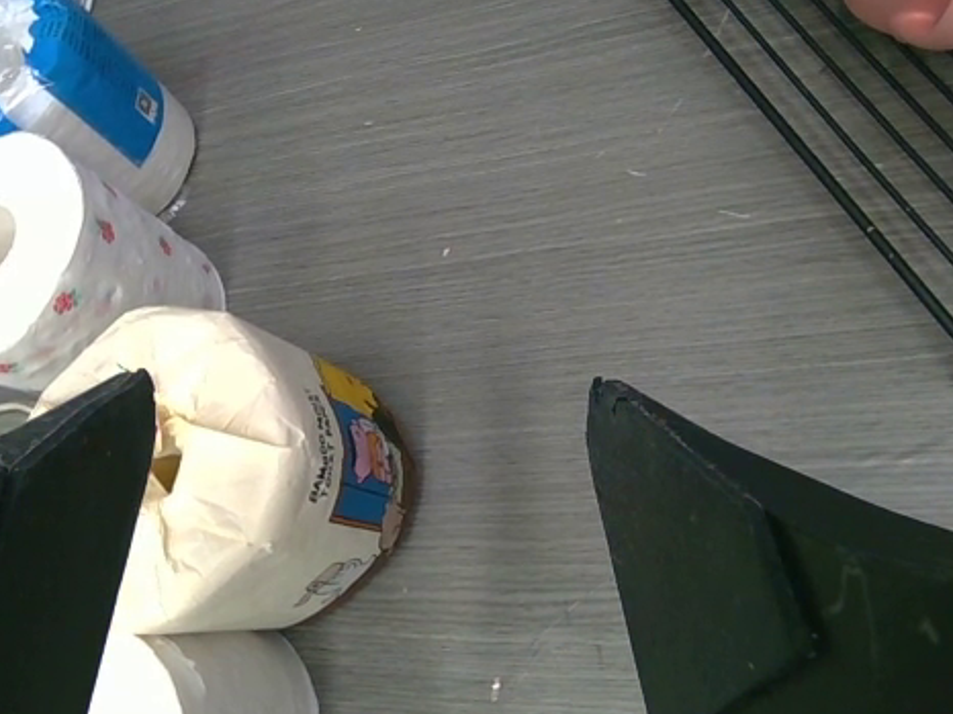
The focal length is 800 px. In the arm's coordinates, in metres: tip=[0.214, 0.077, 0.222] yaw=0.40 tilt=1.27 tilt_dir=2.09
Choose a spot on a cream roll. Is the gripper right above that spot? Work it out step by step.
Cream roll: at (236, 489)
Going straight down, the gripper lands at: (555, 516)
Offset right in the image ≈ -0.083 m
Offset up in the image ≈ -0.001 m
Image right, in the arm's axes = (cos(yaw), sin(yaw)) = (cos(0.40), sin(0.40)) = (0.921, 0.389)
Image up, in the arm's axes = (-sin(yaw), cos(yaw)) = (-0.389, 0.921)
Move = offset right × image right + offset up × image up = -0.083 × (0.921, 0.389) + (-0.001) × (-0.389, 0.921) = (-0.076, -0.033) m
New position = tip + move = (0.214, 0.077) + (-0.076, -0.033) = (0.138, 0.044) m
Length of the move = √((-0.076)² + (-0.033)²) = 0.083 m
Lined up (within 0.02 m)? 0.083 ≥ 0.02, so no
